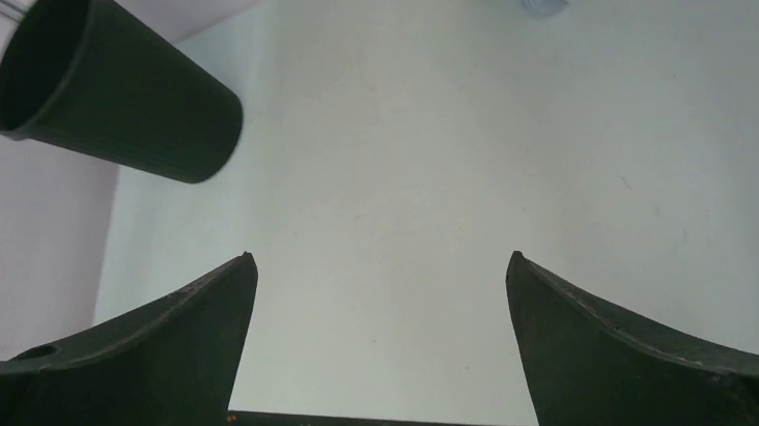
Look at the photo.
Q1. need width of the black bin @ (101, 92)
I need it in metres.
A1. 0.195 m

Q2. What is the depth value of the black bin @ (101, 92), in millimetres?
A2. 544 mm

